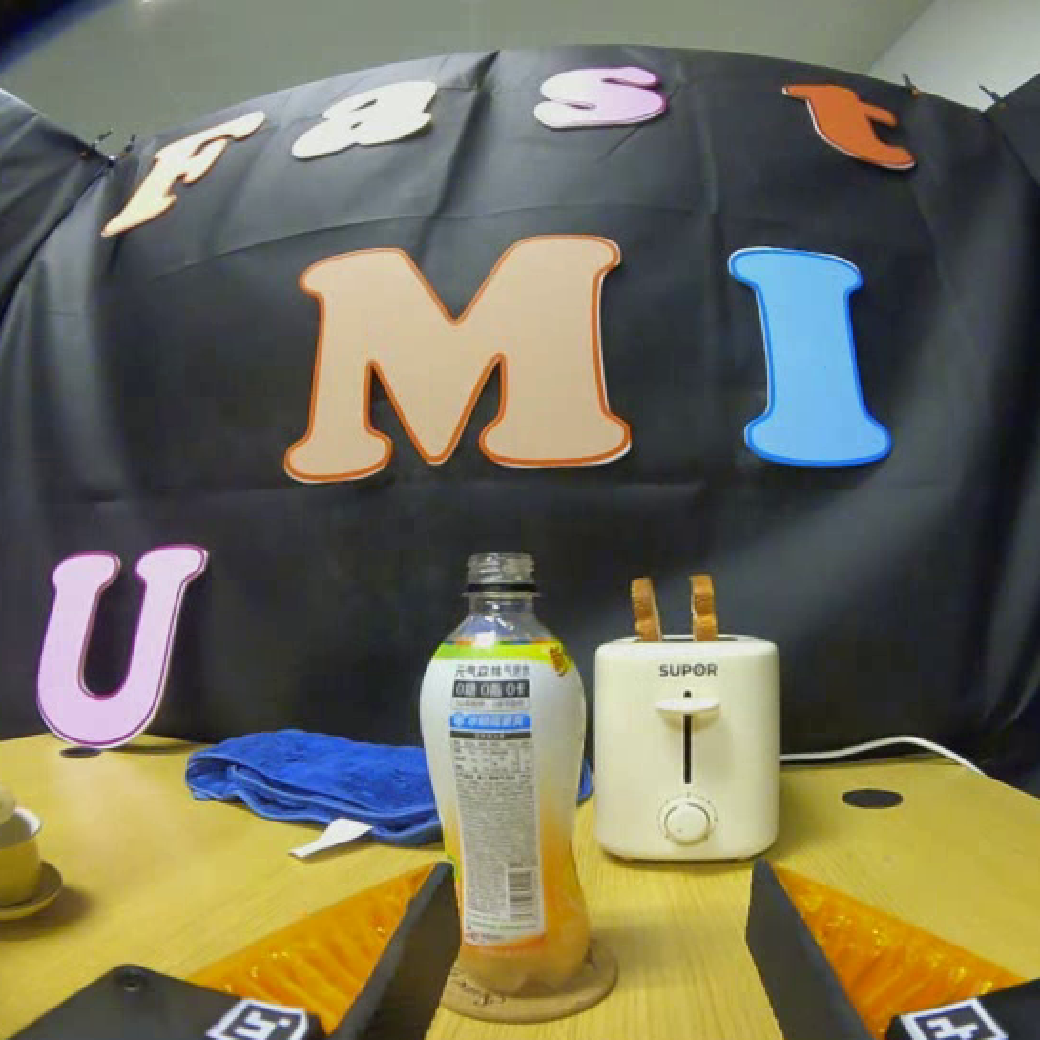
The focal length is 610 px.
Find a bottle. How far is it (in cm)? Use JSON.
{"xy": [499, 697], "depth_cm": 20.7}
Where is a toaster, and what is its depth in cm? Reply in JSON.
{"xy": [684, 716], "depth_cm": 38.2}
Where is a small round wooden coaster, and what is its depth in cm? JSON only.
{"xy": [481, 1002], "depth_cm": 21.1}
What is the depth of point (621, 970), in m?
0.255
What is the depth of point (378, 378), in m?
0.611
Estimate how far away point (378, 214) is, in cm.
59.7
